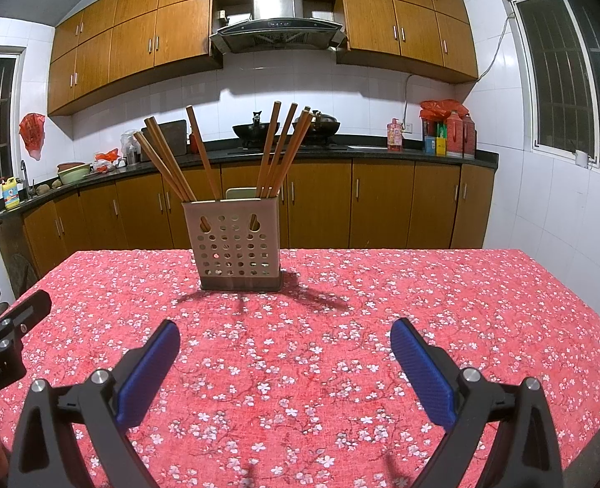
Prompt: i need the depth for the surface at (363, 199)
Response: 59.1 inches

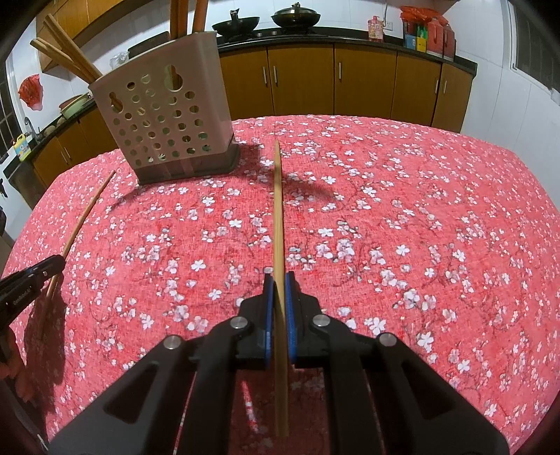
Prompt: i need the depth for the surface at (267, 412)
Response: 3.2 inches

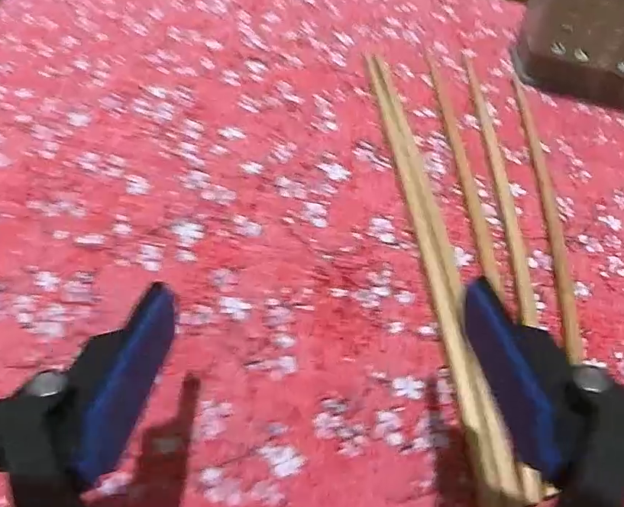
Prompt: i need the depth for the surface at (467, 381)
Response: 6.2 inches

